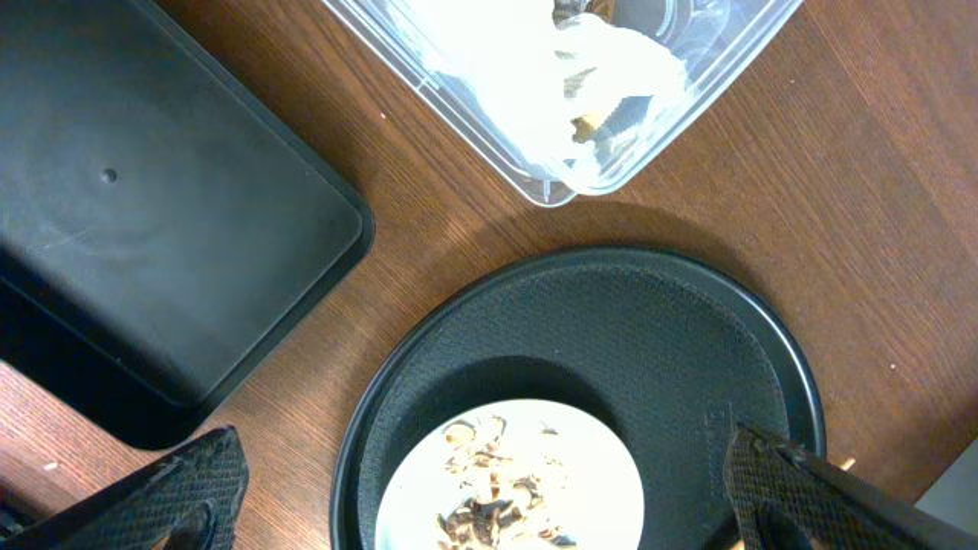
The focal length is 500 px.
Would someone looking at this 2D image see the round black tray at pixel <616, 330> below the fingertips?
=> No.
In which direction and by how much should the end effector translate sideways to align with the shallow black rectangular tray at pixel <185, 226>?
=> Just about 18.0 cm left.
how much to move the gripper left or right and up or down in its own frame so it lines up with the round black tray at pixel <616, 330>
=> You'd move 8.8 cm right and 11.5 cm down.
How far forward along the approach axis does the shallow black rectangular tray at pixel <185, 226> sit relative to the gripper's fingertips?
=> 20.2 cm ahead.
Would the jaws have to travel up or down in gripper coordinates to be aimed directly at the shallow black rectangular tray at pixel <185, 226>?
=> It's down in the gripper's frame.
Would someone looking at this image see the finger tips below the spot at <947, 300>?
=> Yes.
